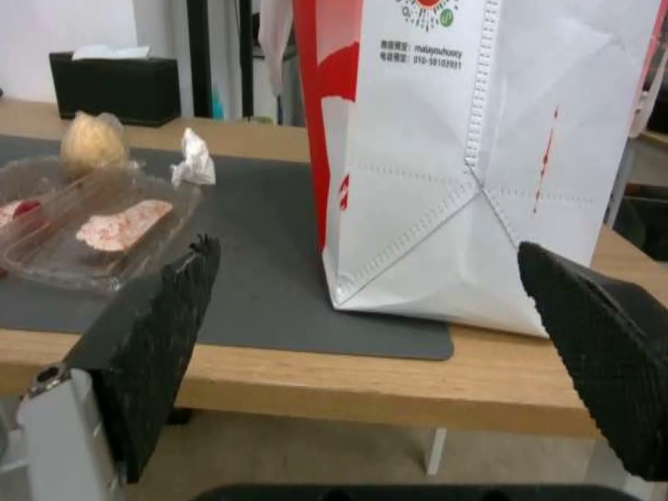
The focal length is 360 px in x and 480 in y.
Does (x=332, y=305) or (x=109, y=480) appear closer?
(x=109, y=480)

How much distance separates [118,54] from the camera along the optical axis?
726 millimetres

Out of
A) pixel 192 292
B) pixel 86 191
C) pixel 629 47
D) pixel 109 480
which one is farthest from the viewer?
pixel 86 191

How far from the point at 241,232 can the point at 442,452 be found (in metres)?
1.003

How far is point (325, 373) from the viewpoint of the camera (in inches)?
10.27

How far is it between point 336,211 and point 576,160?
0.178m

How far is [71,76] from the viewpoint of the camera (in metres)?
0.722

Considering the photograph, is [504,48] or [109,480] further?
[504,48]

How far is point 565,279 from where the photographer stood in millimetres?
96

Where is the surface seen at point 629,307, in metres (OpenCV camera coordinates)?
(0.068, 0.010, 0.081)

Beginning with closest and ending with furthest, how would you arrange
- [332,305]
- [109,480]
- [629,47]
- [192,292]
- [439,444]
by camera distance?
[109,480]
[192,292]
[629,47]
[332,305]
[439,444]

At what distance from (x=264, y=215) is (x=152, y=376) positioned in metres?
0.378

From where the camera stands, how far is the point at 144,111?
74.4cm

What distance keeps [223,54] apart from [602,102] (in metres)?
1.216

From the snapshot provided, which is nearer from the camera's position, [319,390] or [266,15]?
[319,390]

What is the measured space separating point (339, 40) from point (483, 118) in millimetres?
114

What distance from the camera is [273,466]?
1.068 meters

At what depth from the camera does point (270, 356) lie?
0.270 metres

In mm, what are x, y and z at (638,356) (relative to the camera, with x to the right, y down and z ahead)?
(63, 16, 72)

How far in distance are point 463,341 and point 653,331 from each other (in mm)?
230

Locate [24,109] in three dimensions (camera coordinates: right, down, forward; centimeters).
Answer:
(-67.0, -23.0, 79.5)

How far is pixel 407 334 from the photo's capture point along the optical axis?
296mm

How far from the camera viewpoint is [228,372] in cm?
25.6
